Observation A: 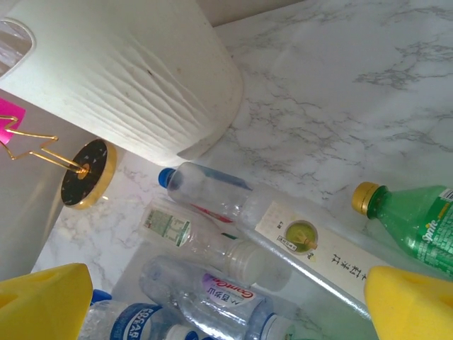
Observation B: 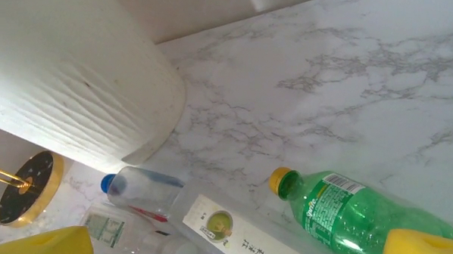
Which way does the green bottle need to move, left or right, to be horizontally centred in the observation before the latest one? left
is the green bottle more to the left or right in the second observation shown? right
